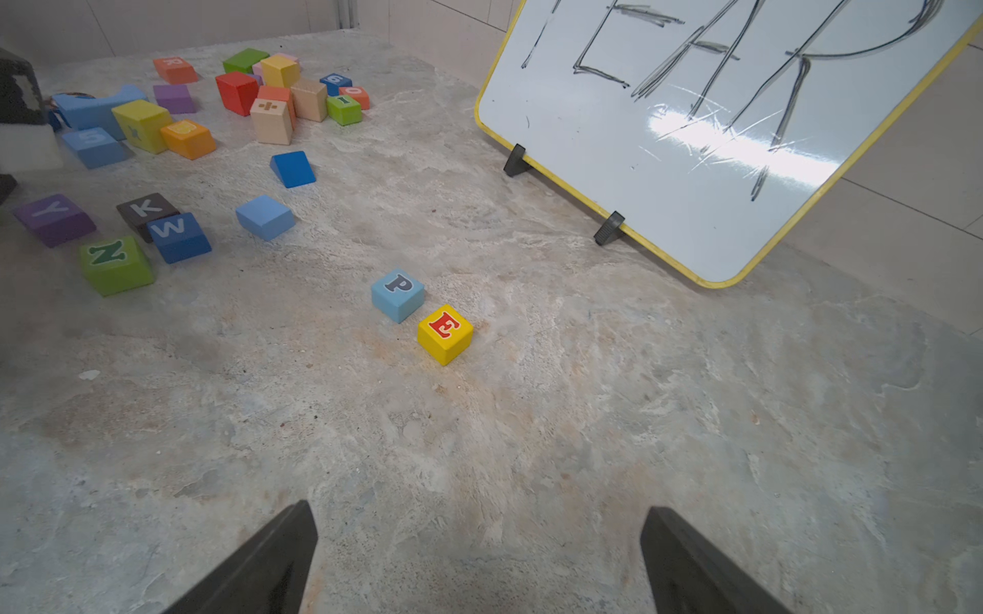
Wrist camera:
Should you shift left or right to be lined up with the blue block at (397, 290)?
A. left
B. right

A.

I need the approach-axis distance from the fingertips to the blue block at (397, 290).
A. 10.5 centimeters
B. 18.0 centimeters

B.

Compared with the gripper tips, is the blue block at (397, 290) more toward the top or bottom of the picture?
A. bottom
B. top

B.

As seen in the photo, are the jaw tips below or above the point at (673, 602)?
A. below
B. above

B.

